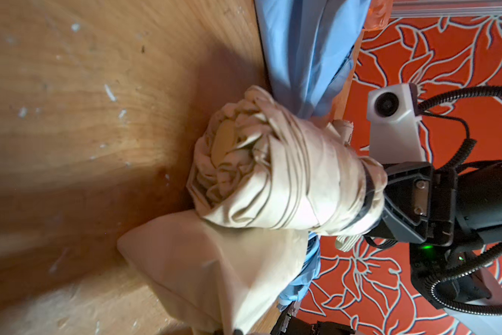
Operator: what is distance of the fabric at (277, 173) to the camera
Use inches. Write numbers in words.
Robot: Four inches
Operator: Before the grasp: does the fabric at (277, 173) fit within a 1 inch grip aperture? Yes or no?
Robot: No
